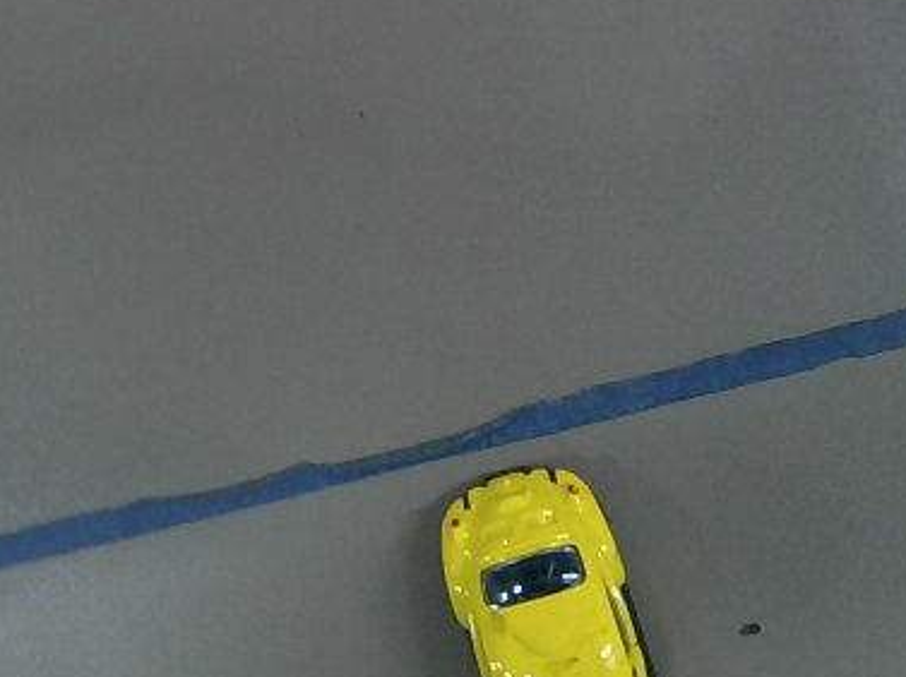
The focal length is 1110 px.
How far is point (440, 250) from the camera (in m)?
0.314
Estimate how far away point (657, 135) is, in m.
0.310
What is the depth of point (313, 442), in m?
0.316
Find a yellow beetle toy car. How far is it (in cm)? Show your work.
Pixel: (532, 558)
Edges: (480, 676), (637, 628)
Apparent size = √((637 - 480)² + (676 - 628)²) = 164 px
True size ≈ 4.2 cm
Distance from the camera = focal length × true size / apparent size = 1110 × 4.2 / 164 = 28.4 cm
